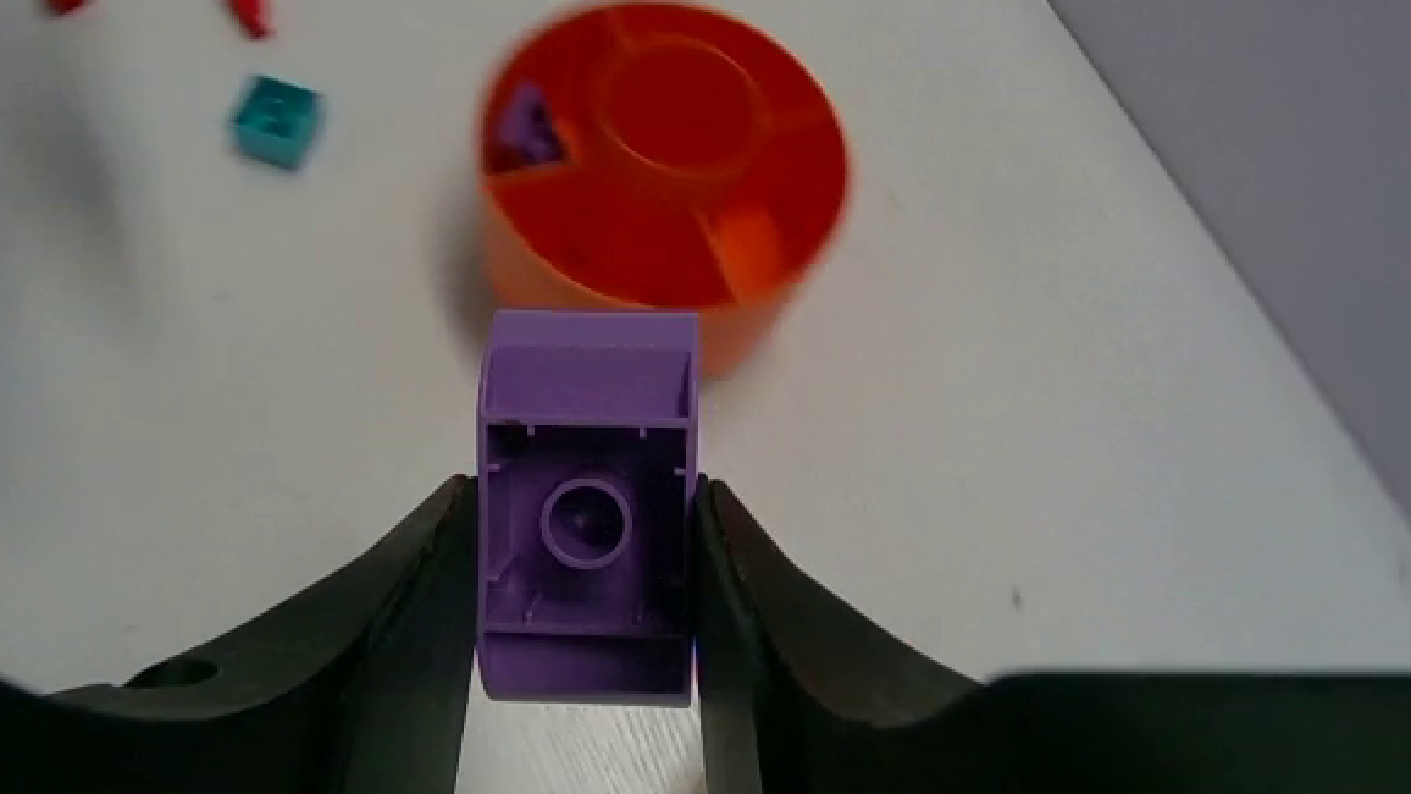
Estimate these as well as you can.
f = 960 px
1. Suppose the camera were aimed squarely at the small green square brick at pixel <274, 123>. Which way, right or left, should it pan to center the purple brick at pixel <584, 392>?
right
2. If this photo were printed on thin paper and held up to a light, would the small green square brick at pixel <274, 123> look to the left or right of the purple brick at pixel <584, 392> when seen from the front?
left
3. If the camera fired its flash, would the small green square brick at pixel <274, 123> catch more of that light than the purple brick at pixel <584, 392>?
no
